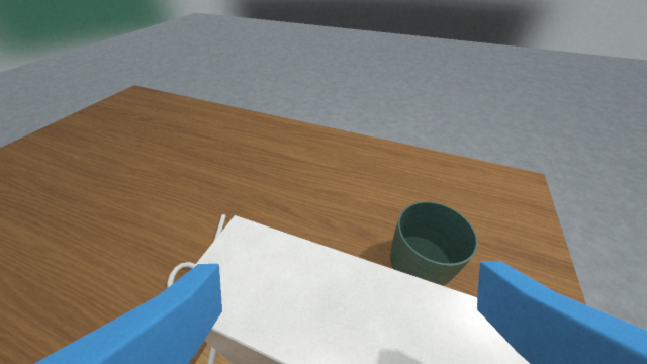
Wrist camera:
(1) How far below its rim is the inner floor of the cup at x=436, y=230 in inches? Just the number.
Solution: 3
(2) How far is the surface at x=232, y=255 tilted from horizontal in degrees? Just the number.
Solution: 0
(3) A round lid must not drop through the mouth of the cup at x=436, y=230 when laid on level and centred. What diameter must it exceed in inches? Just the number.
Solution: 3
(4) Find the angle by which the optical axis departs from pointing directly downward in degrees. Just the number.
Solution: 45
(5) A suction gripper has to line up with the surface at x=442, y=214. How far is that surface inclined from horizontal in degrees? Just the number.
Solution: 89
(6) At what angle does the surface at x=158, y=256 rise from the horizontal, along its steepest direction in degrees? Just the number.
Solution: 0
